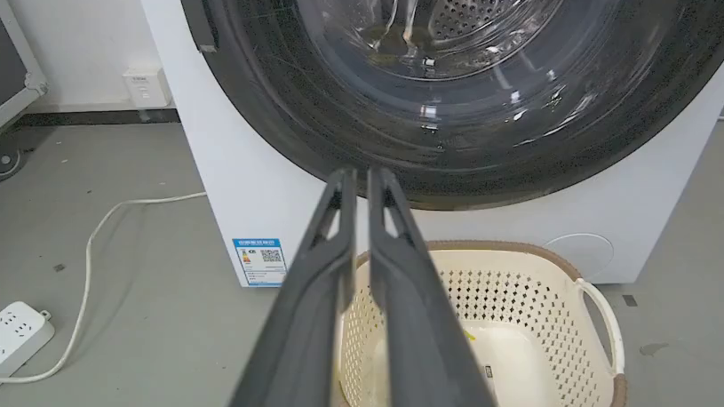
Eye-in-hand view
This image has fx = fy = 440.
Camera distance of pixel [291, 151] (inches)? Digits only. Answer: 18.4
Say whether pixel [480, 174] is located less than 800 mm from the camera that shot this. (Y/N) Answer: Y
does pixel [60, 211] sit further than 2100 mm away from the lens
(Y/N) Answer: N
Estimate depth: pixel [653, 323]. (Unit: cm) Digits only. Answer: 63.7
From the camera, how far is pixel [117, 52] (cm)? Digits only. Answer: 104.3
